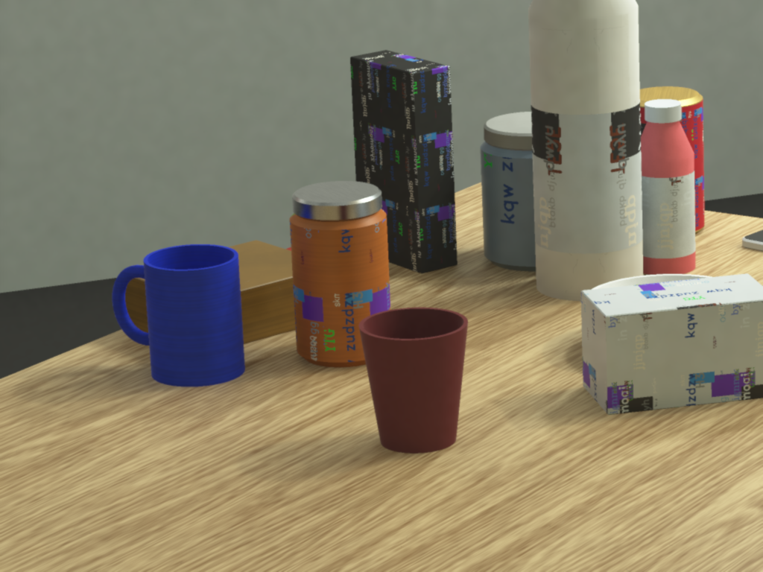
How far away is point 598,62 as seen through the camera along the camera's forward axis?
2371 mm

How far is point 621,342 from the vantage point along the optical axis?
7.031 feet

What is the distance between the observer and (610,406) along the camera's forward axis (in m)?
2.15

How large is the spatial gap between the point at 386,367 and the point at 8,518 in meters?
0.28

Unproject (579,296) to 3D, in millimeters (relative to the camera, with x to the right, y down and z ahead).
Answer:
(160, 9, 2427)

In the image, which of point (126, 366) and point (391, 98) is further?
point (391, 98)

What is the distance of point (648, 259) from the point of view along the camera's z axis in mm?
2487

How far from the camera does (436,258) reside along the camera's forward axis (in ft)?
8.29

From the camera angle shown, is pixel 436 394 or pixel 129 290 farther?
pixel 129 290

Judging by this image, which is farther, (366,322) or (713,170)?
(713,170)

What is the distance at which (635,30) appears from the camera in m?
2.39

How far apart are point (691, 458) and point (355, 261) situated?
0.34 metres

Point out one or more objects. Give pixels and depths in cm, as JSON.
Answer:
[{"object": "jar", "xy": [337, 269], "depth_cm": 226.1}]

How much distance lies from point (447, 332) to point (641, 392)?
0.495ft

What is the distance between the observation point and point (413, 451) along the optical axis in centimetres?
209.7

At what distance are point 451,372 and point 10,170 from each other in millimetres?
3583

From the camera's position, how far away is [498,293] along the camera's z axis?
2.46 meters

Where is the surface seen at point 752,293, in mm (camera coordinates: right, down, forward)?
(269, 6, 2171)
